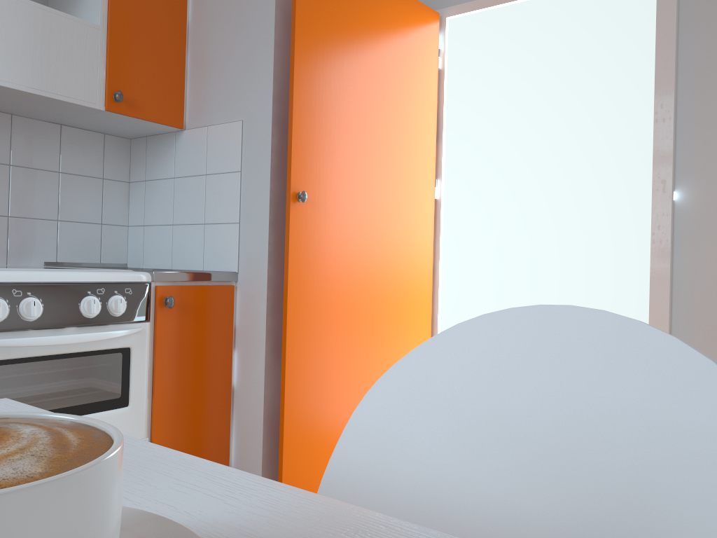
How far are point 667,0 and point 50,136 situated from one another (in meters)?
2.33

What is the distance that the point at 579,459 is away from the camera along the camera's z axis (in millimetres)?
394

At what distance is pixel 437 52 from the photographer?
2.74m

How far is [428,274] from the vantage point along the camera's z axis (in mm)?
2716

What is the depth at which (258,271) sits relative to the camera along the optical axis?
218 cm

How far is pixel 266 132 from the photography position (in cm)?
218

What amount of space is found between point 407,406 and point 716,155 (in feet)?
6.89

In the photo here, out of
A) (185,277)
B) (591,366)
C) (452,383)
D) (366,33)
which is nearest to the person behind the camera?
(591,366)

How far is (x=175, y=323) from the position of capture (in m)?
2.02

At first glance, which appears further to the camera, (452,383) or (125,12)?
(125,12)

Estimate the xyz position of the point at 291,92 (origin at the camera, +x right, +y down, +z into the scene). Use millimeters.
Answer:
(-163, -570, 2092)

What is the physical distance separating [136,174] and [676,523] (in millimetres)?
2559

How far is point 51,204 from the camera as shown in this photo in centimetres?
237

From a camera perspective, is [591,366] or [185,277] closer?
[591,366]

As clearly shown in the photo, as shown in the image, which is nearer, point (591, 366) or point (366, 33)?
point (591, 366)

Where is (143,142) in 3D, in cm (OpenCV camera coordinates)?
(-82, -50, 259)

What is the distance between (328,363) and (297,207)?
1.88 feet

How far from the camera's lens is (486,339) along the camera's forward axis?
0.50 metres

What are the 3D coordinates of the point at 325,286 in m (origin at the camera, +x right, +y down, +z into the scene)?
(-0.05, 0.09, 2.22)

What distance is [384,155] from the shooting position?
2.46 meters

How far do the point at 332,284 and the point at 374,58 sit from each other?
0.90 meters

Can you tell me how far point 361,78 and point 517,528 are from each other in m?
2.13

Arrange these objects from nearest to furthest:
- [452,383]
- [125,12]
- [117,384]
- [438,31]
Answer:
[452,383]
[117,384]
[125,12]
[438,31]
